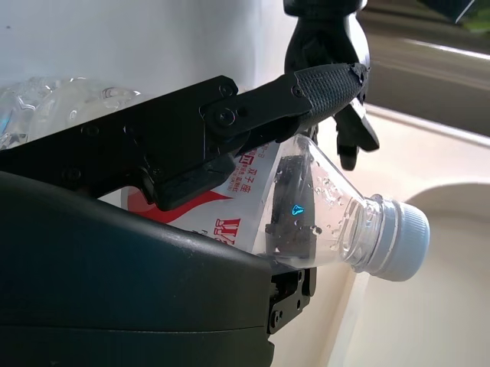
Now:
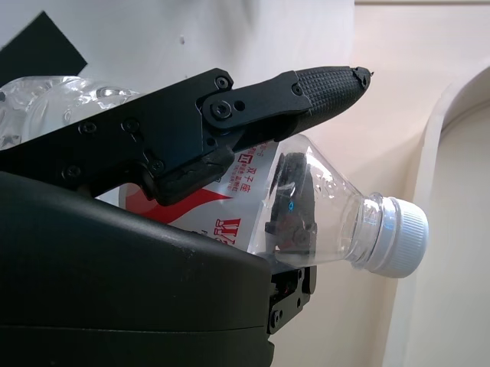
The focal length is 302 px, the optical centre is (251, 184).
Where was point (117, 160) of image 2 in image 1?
on the gripper
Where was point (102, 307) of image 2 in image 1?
on the gripper
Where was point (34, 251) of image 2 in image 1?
on the gripper
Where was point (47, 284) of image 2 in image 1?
on the gripper
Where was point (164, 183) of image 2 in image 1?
on the gripper
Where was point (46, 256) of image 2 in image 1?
on the gripper
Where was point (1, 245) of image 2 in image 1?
on the gripper
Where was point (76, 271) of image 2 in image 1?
on the gripper
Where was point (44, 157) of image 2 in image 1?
on the gripper
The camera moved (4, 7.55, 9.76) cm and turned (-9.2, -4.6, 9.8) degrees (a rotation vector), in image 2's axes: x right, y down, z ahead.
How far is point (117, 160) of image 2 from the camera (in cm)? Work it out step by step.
In image 1: it moves with the camera, so can't triangulate
Depth ≈ 7.0 cm
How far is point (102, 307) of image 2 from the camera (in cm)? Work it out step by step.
In image 1: it moves with the camera, so can't triangulate
Depth ≈ 5.3 cm
